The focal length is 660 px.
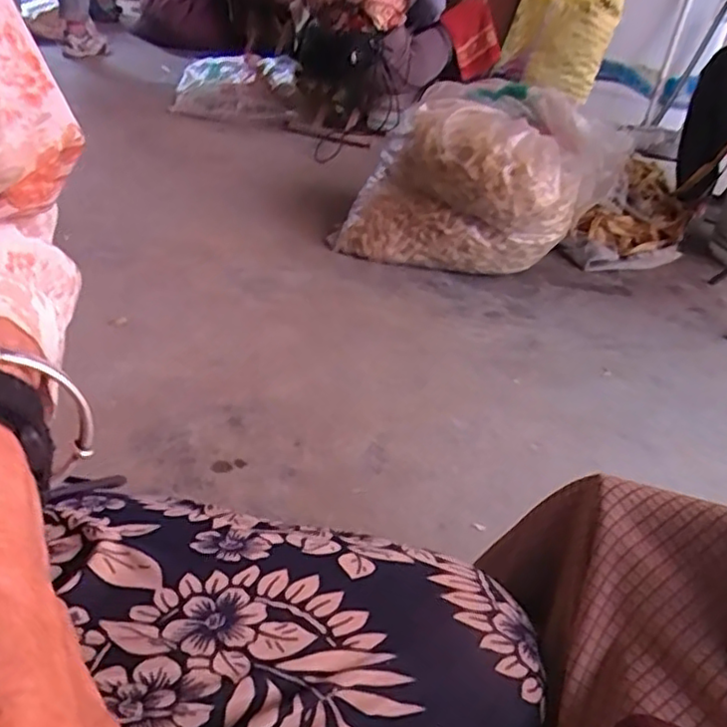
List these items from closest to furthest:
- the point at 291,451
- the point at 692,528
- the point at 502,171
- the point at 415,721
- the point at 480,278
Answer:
1. the point at 415,721
2. the point at 692,528
3. the point at 291,451
4. the point at 502,171
5. the point at 480,278

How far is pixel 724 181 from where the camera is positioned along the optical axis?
73.52 inches

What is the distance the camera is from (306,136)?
2.18 metres

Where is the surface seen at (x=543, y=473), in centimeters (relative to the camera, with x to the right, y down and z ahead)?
(24.4, 14.9, 89.3)

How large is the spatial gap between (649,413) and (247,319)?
28.42 inches

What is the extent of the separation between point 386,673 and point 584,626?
82mm

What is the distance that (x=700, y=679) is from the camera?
0.24 m

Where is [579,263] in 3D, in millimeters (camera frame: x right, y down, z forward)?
(506, -235, 1542)

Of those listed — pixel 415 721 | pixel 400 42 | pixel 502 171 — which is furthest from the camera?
pixel 400 42

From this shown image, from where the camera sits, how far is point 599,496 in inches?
11.40

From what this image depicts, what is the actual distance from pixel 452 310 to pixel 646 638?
3.397 feet

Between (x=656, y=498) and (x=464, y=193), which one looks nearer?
(x=656, y=498)

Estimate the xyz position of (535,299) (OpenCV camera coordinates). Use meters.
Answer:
(0.356, -0.133, 1.361)

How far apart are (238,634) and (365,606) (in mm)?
47

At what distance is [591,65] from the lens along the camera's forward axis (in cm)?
235.0

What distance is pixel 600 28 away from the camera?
2.18m

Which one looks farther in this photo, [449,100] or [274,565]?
[449,100]

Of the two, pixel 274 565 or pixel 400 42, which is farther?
pixel 400 42

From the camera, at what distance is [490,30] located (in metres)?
2.30

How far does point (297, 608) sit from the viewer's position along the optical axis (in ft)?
0.80

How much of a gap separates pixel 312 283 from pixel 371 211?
0.771 feet

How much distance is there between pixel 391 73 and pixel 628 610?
206.6 cm

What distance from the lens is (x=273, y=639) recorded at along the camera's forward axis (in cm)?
23.8
